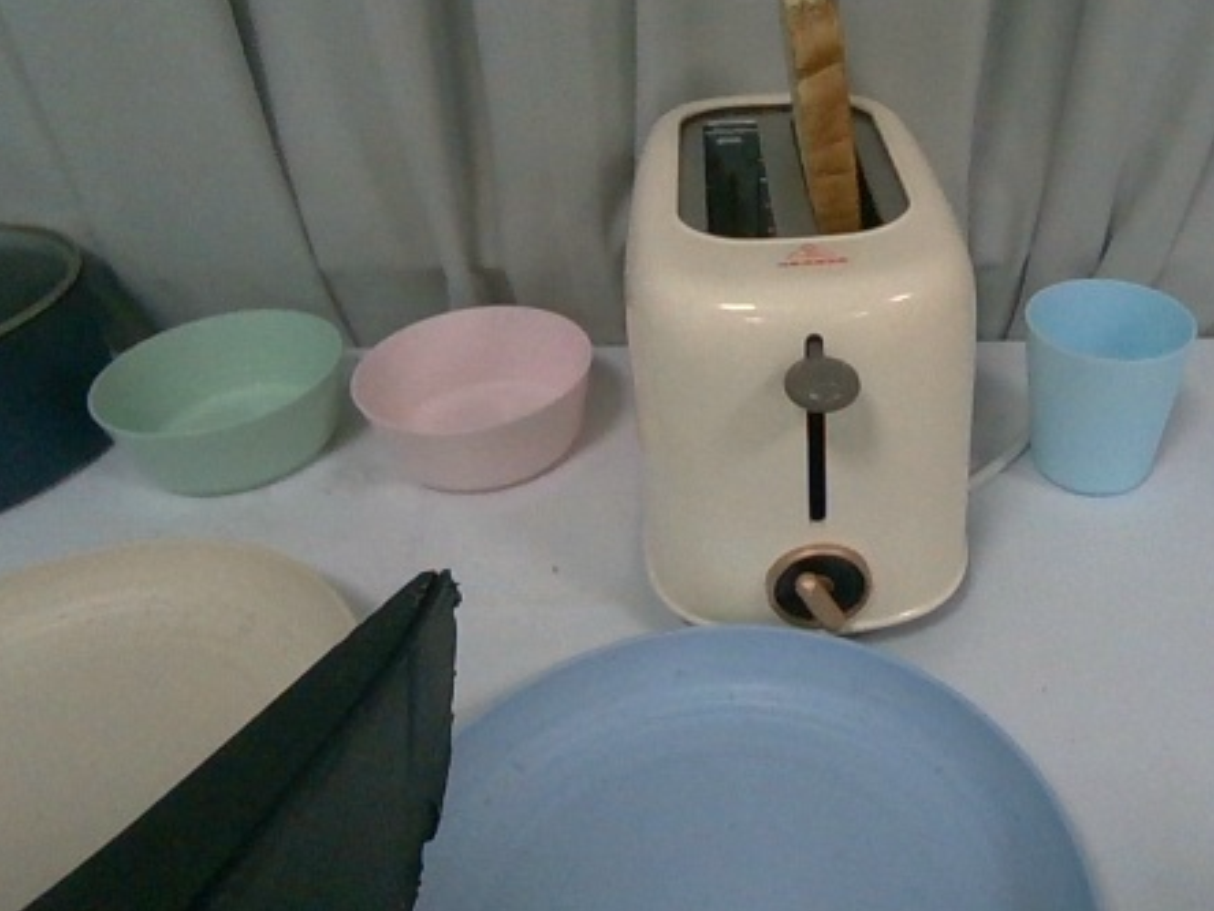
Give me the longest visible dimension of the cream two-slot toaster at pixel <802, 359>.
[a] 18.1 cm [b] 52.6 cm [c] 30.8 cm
a

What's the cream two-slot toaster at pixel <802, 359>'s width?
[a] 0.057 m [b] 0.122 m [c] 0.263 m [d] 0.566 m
b

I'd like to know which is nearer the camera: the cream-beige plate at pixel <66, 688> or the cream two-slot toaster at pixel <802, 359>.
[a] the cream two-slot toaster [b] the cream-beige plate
a

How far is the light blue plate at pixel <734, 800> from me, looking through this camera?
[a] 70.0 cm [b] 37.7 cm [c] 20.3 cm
b

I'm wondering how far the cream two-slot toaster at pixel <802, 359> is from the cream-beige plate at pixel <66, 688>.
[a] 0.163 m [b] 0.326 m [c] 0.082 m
b

